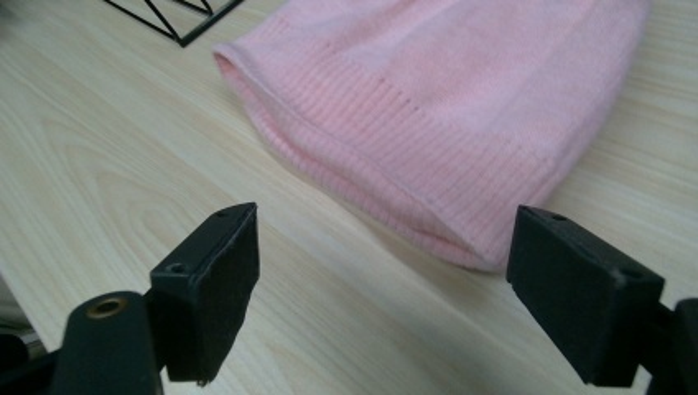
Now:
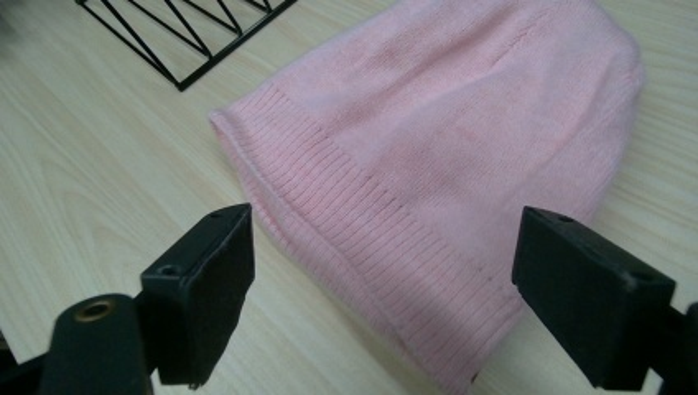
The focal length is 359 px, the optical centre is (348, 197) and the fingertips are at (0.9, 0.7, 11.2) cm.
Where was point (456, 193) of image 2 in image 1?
[472, 92]
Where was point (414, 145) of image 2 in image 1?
[425, 46]
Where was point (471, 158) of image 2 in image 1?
[485, 56]
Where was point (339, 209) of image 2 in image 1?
[354, 116]
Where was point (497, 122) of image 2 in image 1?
[509, 19]
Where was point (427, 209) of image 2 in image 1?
[443, 110]
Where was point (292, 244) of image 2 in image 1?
[305, 157]
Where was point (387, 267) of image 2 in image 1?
[409, 159]
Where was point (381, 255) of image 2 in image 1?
[401, 151]
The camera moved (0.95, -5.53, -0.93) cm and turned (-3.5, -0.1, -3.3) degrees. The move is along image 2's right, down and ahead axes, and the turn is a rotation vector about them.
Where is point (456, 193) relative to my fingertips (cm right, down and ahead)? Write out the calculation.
Same point in image 1: (472, 92)
Lens distortion: small
Without the rotation = (472, 92) rotated by (3.5, 0.1, 3.3) degrees = (482, 75)
Disparity in y = 75 - 193 = -118 px
Pixels from centre = 75 - 197 = -122 px
Depth = (focal length * move down - pixels from centre * move ahead) / disparity = (359 * (-5.53) - (-122) * (-0.93)) / (-118) = (-1985.27 - 113.46) / (-118) = -2098.73 / (-118) = 17.8 cm
Right of the camera = (x - centre x) * depth / focal length = (456 - 348) * 17.8 / 359 = 5.4 cm
Down from the camera = (y - centre y) * depth / focal length = (193 - 197) * 17.8 / 359 = -0.2 cm
Offset = (right, down, depth) - fingertips = (5.4, -0.2, 17.8) - (0.9, 0.7, 11.2) = (4.5, -0.9, 6.6) cm
Between the fingers? no
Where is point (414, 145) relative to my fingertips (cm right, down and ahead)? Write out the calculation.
Same point in image 1: (425, 46)
Lens distortion: small
Without the rotation = (425, 46) rotated by (3.5, 0.1, 3.3) degrees = (437, 24)
Disparity in y = 24 - 145 = -121 px
Pixels from centre = 24 - 197 = -173 px
Depth = (focal length * move down - pixels from centre * move ahead) / disparity = (359 * (-5.53) - (-173) * (-0.93)) / (-121) = (-1985.27 - 160.89) / (-121) = -2146.16 / (-121) = 17.7 cm
Right of the camera = (x - centre x) * depth / focal length = (414 - 348) * 17.7 / 359 = 3.3 cm
Down from the camera = (y - centre y) * depth / focal length = (145 - 197) * 17.7 / 359 = -2.6 cm
Offset = (right, down, depth) - fingertips = (3.3, -2.6, 17.7) - (0.9, 0.7, 11.2) = (2.4, -3.3, 6.5) cm
Between the fingers? no
